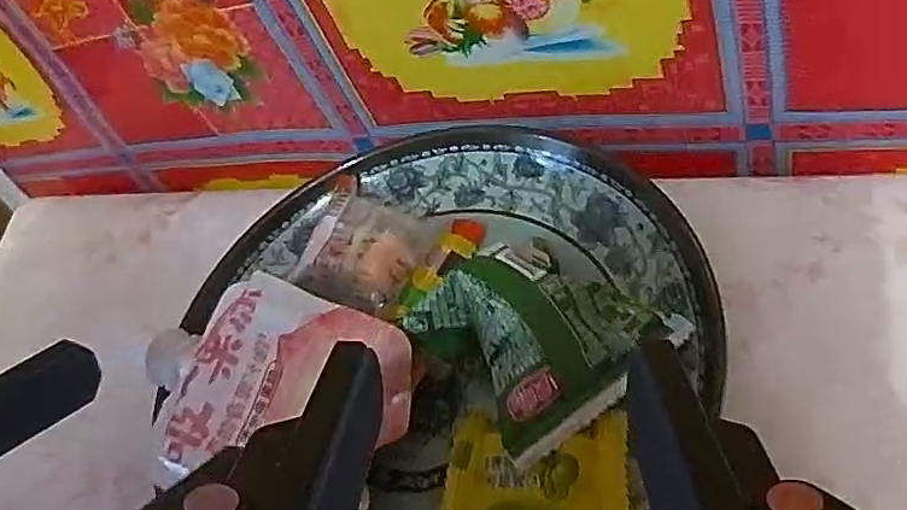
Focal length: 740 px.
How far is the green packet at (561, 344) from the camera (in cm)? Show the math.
Physical span: about 5.0 cm
Opposite edges: (486, 250), (610, 405)
Apparent span = sqrt((610 - 486)^2 + (405 - 250)^2) = 198 px
Distance = focal length * physical span / apparent span = 740 * 5.0 / 198 = 18.7 cm
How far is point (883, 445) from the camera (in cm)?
15.9
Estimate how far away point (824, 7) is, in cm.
18.7
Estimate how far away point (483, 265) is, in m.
0.185
